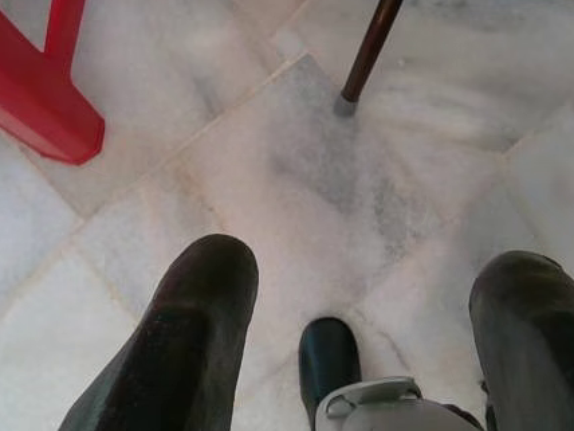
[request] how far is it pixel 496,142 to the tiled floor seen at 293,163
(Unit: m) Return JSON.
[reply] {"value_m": 0.253}
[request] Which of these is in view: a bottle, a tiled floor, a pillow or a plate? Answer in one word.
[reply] Floor
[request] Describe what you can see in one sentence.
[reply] Dark gripper fingers point down at a pale tiled floor, with part of a red plastic object at the upper left and a thin brown leg or pole with a grey tip at the top.
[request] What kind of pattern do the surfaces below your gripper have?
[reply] They have a marble-like pattern with soft grey and pinkish streaks.
